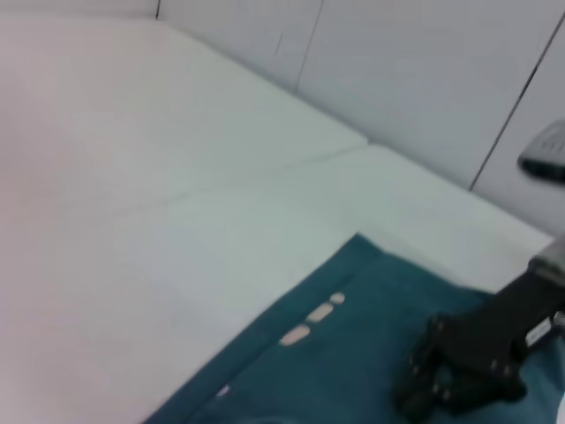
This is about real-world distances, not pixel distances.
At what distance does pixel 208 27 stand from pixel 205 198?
655mm

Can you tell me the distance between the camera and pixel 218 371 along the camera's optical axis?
0.40 m

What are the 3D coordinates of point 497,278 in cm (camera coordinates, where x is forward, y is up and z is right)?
(66.6, -7.8, 27.1)

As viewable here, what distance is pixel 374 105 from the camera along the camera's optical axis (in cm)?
96.6

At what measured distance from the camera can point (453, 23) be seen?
0.85 m

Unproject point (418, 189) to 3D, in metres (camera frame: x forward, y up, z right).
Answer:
(0.834, 0.040, 0.219)

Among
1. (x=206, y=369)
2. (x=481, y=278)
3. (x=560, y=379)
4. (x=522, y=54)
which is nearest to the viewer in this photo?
(x=206, y=369)

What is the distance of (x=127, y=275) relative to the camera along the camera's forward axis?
465 mm

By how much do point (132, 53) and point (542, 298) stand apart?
79.8 centimetres

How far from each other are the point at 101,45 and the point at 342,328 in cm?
72.9

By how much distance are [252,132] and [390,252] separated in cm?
30.7

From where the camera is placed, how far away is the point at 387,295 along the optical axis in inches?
21.27

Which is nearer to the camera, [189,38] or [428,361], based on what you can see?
[428,361]

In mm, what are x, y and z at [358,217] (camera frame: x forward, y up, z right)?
(691, -3, 106)

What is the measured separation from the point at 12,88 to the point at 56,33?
0.921ft

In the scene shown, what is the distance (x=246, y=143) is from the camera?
78.5 centimetres

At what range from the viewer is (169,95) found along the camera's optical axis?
0.85 m

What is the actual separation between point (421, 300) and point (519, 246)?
293 mm

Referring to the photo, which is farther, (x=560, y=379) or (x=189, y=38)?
(x=189, y=38)

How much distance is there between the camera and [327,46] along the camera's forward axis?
39.10 inches

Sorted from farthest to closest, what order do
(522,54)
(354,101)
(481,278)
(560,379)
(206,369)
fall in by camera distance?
(354,101) > (522,54) > (481,278) > (560,379) > (206,369)

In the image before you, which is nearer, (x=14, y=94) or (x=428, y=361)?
(x=428, y=361)

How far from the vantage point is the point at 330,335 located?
0.46m
